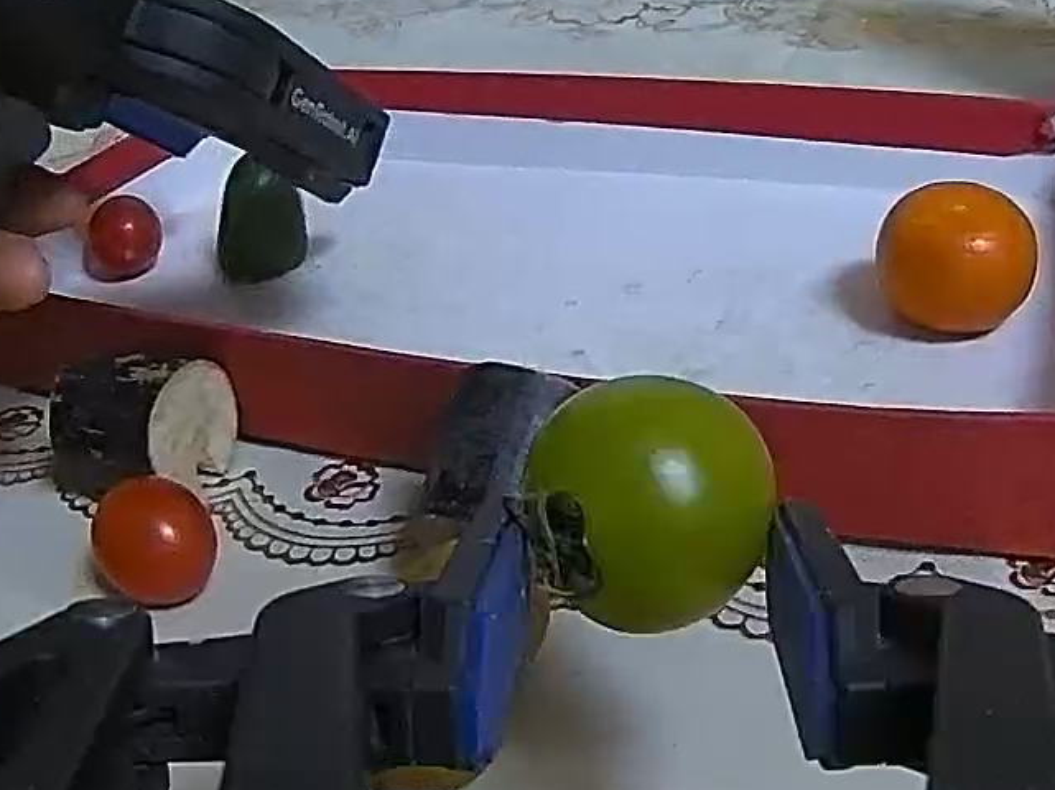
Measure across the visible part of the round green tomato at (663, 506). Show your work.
Real size ~ 3.0 cm
Edges: (606, 381), (713, 615)
Apparent size = sqrt((713 - 606)**2 + (615 - 381)**2) = 257 px
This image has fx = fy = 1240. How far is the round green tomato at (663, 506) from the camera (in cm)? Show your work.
Depth = focal length * real size / apparent size = 1240 * 3.0 / 257 = 14.5 cm
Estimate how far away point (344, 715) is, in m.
0.075
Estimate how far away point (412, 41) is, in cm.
61.5
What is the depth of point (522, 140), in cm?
44.3
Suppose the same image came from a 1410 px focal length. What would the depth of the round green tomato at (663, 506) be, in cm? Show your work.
Depth = focal length * real size / apparent size = 1410 * 3.0 / 257 = 16.5 cm
